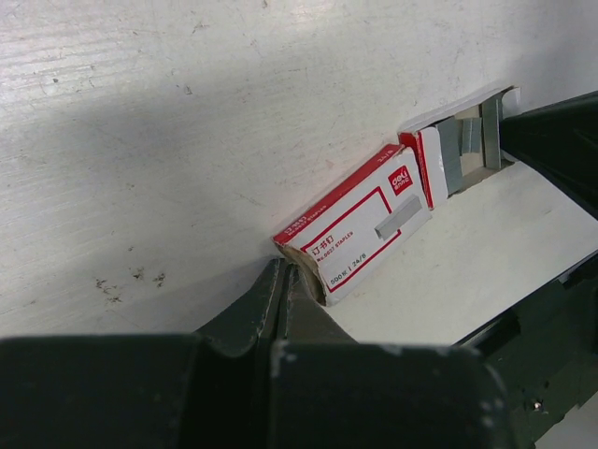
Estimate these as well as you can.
In the real scene, the spot at pixel (286, 319) and the spot at pixel (363, 412) are separated by 5.9 centimeters, point to point.
In this image, the depth of the spot at pixel (286, 319) is roughly 8.8 centimeters.
Looking at the spot at pixel (399, 186) and the spot at pixel (543, 24), the camera sits closer to the spot at pixel (399, 186).
The distance of the spot at pixel (113, 210) from the spot at pixel (543, 24) is about 22.3 centimeters.
The spot at pixel (333, 114) lies at roughly 14.6 centimeters from the camera.
Taking depth into account, the spot at pixel (399, 186) and the spot at pixel (333, 114) are 4.1 centimeters apart.
Of the two, the spot at pixel (62, 133) and the spot at pixel (363, 412), the farther is the spot at pixel (62, 133).
